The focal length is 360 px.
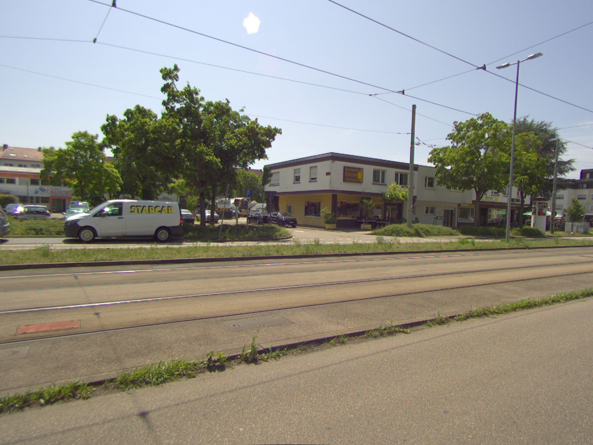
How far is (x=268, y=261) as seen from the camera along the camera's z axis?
11182mm

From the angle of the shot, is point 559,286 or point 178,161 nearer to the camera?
point 559,286

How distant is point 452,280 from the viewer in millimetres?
9098

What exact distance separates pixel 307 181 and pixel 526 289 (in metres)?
30.3

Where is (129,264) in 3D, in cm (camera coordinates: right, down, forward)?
(-440, 106, 956)

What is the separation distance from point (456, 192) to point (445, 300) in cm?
4160

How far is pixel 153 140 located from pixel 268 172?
25.9 meters

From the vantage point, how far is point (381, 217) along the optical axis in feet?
132

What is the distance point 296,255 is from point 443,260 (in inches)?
206

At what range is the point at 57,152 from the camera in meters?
37.3

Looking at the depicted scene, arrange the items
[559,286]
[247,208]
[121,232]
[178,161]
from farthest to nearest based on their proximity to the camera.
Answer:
[247,208]
[178,161]
[121,232]
[559,286]

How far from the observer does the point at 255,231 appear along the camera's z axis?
21.3 m

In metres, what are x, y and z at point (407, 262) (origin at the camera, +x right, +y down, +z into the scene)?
(3.64, 1.27, 12.06)

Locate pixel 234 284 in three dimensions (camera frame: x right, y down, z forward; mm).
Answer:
(-1310, 1262, 7666)

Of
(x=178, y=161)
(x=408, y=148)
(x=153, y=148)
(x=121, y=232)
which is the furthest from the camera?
(x=408, y=148)

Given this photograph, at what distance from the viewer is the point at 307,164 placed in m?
37.7

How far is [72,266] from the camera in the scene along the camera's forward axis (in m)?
8.88

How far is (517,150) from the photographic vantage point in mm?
32758

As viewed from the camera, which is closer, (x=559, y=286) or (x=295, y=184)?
(x=559, y=286)

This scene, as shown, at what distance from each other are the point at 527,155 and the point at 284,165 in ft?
77.1

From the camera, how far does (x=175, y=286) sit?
7.43 metres

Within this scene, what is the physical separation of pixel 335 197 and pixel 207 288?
31.1 meters
